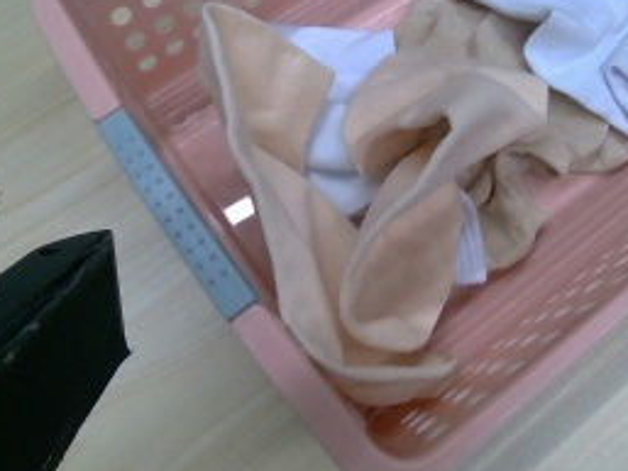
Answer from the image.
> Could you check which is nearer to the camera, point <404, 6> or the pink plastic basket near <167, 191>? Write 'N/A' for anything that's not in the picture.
The pink plastic basket near <167, 191>.
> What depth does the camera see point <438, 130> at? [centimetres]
18.8 centimetres.
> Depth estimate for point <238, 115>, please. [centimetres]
18.2 centimetres.
